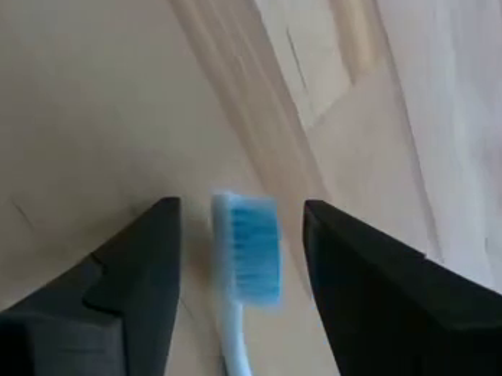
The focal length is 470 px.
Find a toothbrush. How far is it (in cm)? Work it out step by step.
Location: (245, 226)
Edges: (218, 292), (280, 290)
Size in pixels = sqrt((280 - 218)**2 + (292 - 290)**2) = 62 px
Physical size ~ 1.6 cm
Depth = focal length * physical size / size in pixels = 470 * 1.6 / 62 = 12.1 cm
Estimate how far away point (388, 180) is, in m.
0.169
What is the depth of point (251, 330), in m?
0.136
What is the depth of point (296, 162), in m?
0.136
